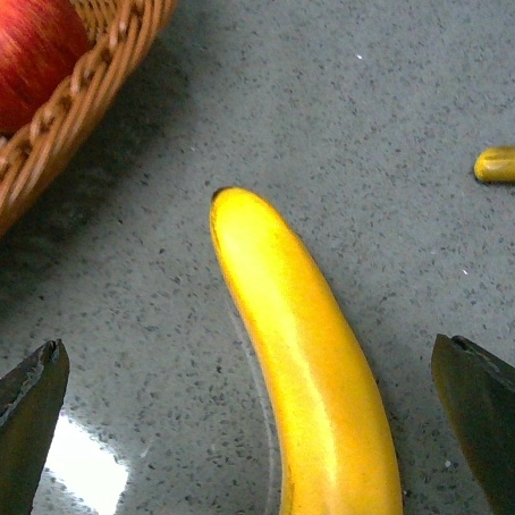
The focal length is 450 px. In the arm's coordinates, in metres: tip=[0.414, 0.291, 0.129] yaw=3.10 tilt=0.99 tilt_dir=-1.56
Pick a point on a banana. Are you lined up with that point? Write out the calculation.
Banana: pixel (302, 346)
Where the gripper would land if lowered straight down: (234, 406)
Offset right in the picture ≈ 0.023 m
Offset up in the picture ≈ 0.014 m
Picture right, in the arm's axes = (cos(yaw), sin(yaw)) = (cos(3.10), sin(3.10)) = (-0.999, 0.042)
Picture up, in the arm's axes = (-sin(yaw), cos(yaw)) = (-0.042, -0.999)
Move = offset right * picture right + offset up * picture up = 0.023 * (-0.999, 0.042) + 0.014 * (-0.042, -0.999) = (-0.024, -0.013) m
Target = tip + move = (0.414, 0.291) + (-0.024, -0.013) = (0.390, 0.278) m
Length of the move = sqrt((-0.024)^2 + (-0.013)^2) = 0.027 m
Lined up (within 0.02 m)? 0.027 >= 0.02, so no
